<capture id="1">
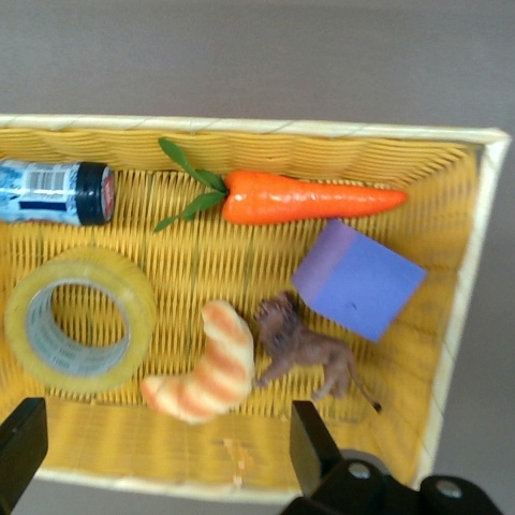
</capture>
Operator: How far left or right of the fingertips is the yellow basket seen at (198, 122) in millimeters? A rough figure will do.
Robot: Right: 10 millimeters
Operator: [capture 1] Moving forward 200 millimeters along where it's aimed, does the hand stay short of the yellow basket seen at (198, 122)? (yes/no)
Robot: No
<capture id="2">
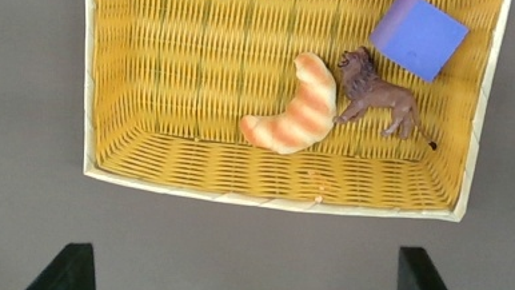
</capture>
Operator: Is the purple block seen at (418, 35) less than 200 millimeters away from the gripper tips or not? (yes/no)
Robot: No
